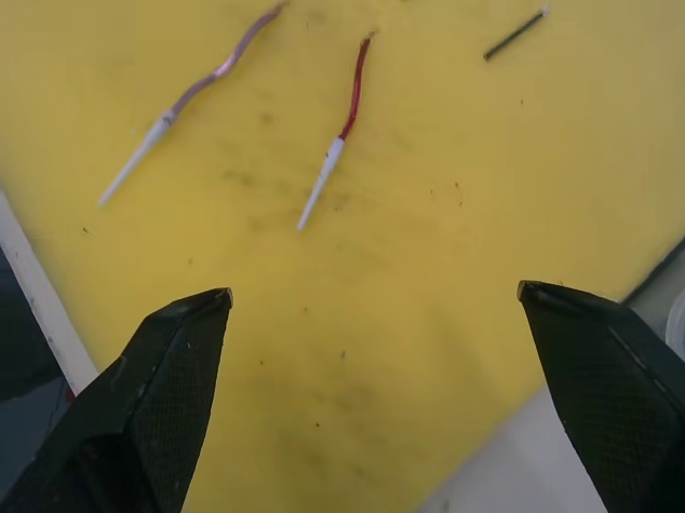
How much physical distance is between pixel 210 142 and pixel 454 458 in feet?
0.525

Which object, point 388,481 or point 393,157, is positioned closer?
point 388,481

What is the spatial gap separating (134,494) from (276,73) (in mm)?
170

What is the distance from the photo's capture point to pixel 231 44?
0.598ft

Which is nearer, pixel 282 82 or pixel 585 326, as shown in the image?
pixel 585 326

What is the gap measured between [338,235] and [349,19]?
11.0 centimetres

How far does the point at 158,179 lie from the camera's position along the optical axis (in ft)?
0.530

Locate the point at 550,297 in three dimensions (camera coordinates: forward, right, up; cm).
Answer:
(9.0, 4.5, -0.9)

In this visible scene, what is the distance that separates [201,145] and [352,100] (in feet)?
0.228

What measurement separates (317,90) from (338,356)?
0.117 metres

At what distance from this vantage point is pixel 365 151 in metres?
0.187

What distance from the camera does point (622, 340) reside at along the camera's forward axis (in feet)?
0.224

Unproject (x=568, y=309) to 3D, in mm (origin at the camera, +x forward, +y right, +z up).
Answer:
(83, 45, -10)

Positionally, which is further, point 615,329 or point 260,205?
point 260,205

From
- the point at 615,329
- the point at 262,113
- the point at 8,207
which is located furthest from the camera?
the point at 262,113

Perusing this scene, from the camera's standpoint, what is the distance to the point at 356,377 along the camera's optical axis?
0.162 m

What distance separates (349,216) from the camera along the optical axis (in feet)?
0.585

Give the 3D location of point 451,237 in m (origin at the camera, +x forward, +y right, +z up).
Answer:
(0.188, 0.049, 0.009)

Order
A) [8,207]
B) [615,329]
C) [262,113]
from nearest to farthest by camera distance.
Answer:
[615,329] < [8,207] < [262,113]

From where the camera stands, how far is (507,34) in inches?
8.92

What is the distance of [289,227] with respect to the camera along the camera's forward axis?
6.71 inches

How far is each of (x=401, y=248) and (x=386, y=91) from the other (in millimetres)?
77

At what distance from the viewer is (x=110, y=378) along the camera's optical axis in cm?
6.4
